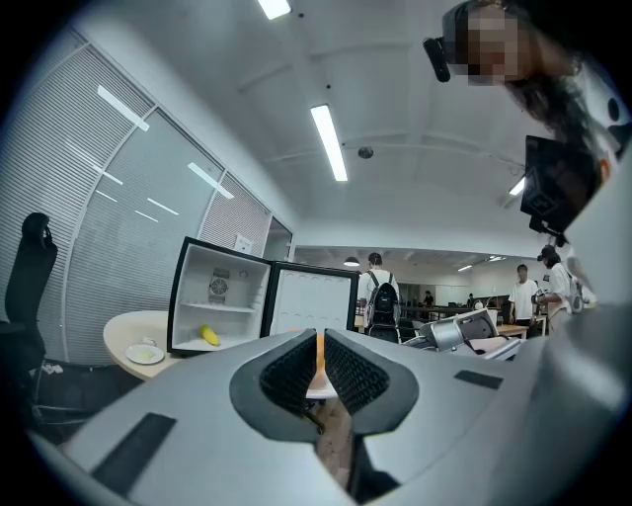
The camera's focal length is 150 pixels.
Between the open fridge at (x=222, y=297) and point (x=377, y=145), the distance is 263.3 centimeters.
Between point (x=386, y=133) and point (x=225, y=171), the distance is 224.4 centimeters.
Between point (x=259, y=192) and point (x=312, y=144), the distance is 113.6 centimeters.
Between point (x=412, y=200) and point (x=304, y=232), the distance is 227.4 centimeters.
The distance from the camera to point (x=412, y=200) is 250.6 centimeters.
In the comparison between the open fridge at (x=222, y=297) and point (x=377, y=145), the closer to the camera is the open fridge at (x=222, y=297).
